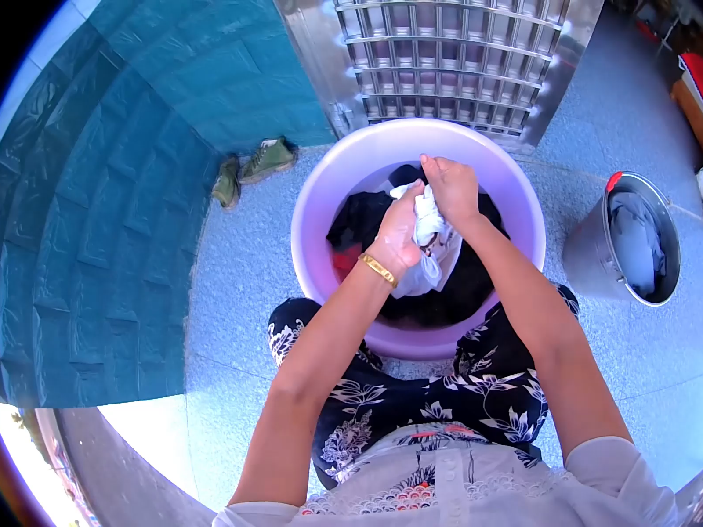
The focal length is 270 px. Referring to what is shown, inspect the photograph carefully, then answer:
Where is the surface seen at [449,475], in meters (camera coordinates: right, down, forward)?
(0.095, 0.220, 0.200)

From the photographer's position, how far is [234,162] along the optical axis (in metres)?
0.90

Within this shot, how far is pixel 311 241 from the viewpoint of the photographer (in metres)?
0.62

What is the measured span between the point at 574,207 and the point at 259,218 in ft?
3.42

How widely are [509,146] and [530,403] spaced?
29.24 inches

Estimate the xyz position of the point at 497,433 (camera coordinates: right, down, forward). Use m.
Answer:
(0.210, 0.255, 0.298)

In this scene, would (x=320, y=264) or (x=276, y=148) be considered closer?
(x=320, y=264)

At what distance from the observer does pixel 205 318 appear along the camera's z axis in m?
0.83

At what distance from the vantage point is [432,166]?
1.103 feet

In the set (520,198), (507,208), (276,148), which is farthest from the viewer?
(276,148)

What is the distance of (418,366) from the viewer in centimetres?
66.3

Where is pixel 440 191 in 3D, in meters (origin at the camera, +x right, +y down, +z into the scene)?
(0.114, -0.095, 0.330)

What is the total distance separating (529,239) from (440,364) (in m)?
0.39

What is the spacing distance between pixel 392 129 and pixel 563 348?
0.59m

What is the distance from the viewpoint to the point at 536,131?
574 mm

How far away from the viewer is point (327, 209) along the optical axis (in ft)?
2.23

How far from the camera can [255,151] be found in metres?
0.86

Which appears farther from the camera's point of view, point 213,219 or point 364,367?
point 213,219

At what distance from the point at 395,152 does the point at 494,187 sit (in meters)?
0.27

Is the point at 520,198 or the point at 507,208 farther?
the point at 507,208

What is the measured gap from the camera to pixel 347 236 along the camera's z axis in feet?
2.32

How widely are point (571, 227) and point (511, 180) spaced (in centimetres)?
33.2

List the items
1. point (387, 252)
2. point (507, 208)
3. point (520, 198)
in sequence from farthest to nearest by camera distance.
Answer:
point (507, 208)
point (520, 198)
point (387, 252)
